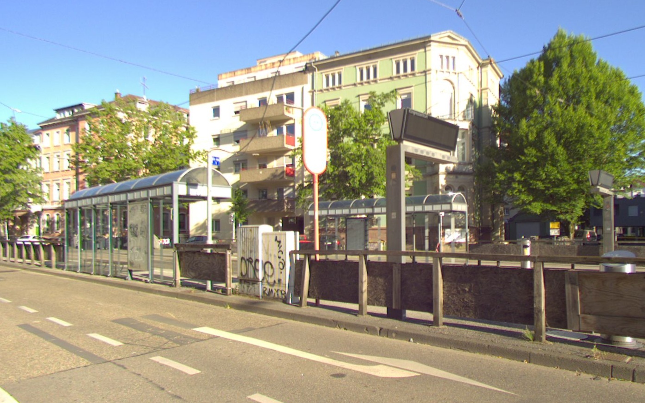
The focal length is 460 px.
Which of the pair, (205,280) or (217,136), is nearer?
(205,280)

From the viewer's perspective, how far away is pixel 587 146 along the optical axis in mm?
28162

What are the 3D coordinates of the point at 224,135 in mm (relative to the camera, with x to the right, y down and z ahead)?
(-9522, -6283, 46998)

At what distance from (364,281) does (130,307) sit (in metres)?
5.13

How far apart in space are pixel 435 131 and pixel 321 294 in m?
3.35

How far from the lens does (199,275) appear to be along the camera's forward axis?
11.0m

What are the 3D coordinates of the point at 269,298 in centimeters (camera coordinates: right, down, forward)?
(-101, 185, 910)

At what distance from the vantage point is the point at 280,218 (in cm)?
4276

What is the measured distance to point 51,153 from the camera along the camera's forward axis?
6382 cm

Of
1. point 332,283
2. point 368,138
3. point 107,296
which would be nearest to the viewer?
point 332,283

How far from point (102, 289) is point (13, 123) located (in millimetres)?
58915

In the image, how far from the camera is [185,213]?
6293 cm

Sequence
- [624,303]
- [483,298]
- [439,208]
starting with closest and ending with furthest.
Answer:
[624,303], [483,298], [439,208]

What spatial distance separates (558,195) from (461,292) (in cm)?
3125

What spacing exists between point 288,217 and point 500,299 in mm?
36873

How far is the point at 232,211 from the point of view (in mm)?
39843

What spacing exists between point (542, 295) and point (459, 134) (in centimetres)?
374

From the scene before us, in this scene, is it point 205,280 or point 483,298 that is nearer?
point 483,298

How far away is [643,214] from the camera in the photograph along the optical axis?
59.8m

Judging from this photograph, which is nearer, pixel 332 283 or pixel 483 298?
pixel 483 298

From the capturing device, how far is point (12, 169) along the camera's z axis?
186 ft

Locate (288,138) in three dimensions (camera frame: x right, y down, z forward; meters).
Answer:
(-2.92, -5.35, 41.60)

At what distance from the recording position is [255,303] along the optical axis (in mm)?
9006
